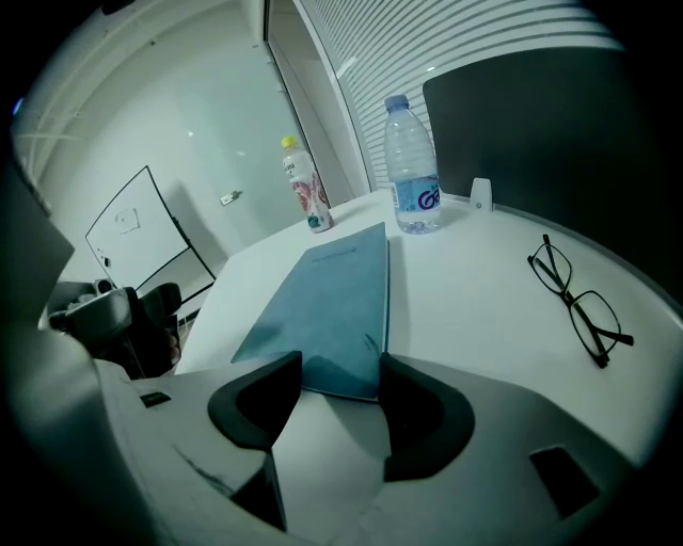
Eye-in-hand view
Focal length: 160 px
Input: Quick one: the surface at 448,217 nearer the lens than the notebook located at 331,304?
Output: no
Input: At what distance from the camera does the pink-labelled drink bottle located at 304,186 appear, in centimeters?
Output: 30.5 cm
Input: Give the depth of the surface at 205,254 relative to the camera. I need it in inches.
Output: 58.2 in
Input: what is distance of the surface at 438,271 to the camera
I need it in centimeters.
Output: 15.9 cm
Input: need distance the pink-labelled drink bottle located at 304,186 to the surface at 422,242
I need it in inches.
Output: 9.9 in
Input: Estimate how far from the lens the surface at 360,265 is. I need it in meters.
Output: 0.146 m
